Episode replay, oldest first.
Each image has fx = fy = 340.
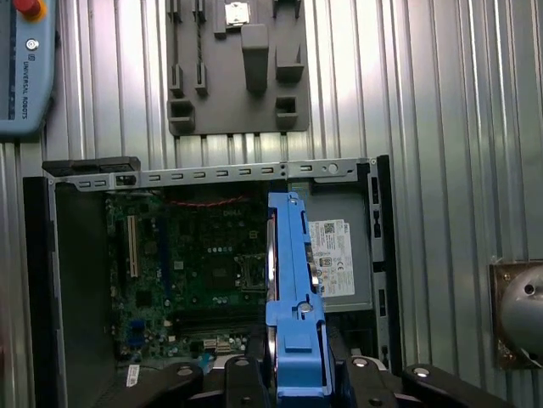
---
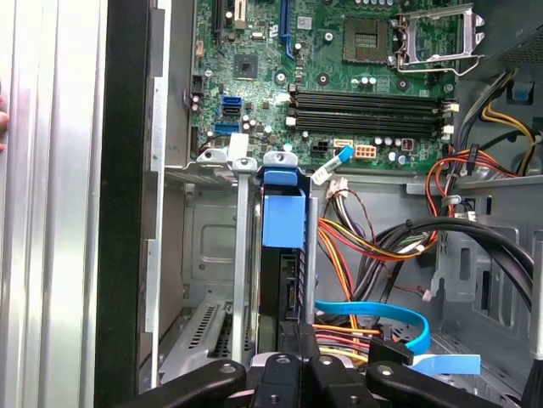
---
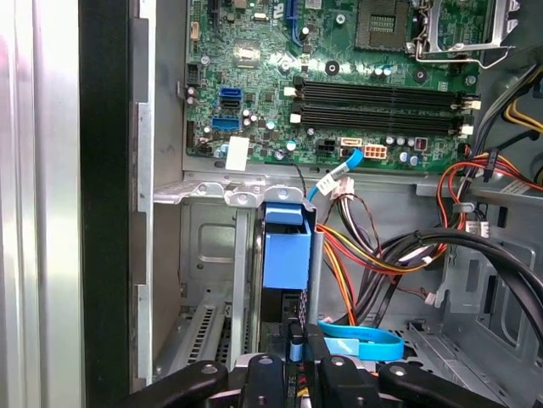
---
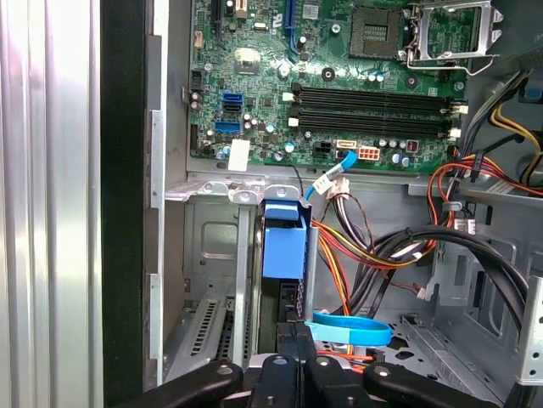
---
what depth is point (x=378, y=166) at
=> ~12.2 inches
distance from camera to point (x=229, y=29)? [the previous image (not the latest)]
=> ~10.9 inches
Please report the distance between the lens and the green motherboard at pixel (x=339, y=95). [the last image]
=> ~11.7 inches
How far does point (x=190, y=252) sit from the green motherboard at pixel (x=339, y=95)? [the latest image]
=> ~8.1 inches
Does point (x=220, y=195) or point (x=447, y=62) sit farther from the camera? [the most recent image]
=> point (x=447, y=62)
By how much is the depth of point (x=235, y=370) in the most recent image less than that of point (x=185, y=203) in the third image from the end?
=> 8.8 inches
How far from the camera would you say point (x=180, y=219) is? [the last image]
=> ~12.1 inches
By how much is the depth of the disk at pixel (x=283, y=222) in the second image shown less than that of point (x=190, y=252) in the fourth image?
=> 6.3 inches
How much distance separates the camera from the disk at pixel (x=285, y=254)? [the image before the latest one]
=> ~6.2 inches
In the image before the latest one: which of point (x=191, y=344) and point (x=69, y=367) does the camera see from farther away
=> point (x=69, y=367)
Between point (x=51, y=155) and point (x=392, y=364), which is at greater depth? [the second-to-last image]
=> point (x=51, y=155)
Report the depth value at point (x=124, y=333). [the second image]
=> ~6.1 inches
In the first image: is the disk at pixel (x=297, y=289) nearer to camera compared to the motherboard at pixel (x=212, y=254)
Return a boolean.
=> true
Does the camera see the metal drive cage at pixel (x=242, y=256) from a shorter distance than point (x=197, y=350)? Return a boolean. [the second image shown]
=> true
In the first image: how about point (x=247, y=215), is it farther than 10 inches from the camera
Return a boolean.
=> true
